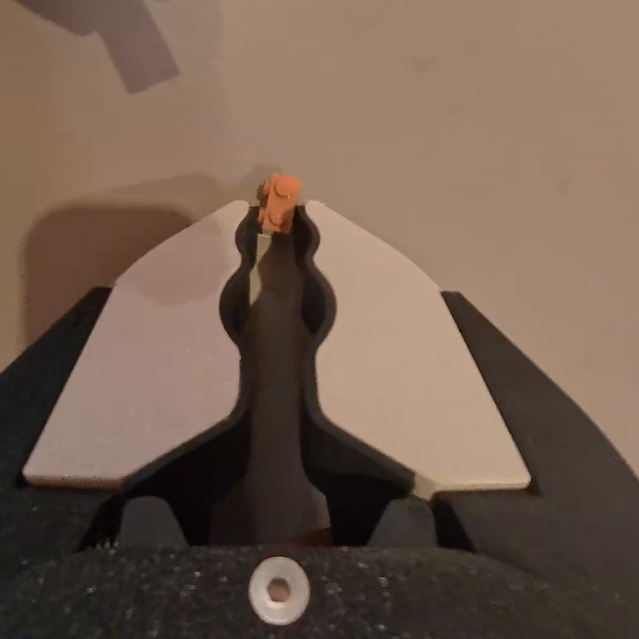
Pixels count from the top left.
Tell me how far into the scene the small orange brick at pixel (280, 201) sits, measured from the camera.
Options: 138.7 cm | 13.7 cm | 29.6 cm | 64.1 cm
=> 13.7 cm
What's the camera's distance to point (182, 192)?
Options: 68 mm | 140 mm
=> 140 mm
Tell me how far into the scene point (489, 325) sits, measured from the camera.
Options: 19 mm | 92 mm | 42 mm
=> 92 mm
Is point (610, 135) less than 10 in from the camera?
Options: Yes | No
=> Yes
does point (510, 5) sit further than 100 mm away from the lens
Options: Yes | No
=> Yes
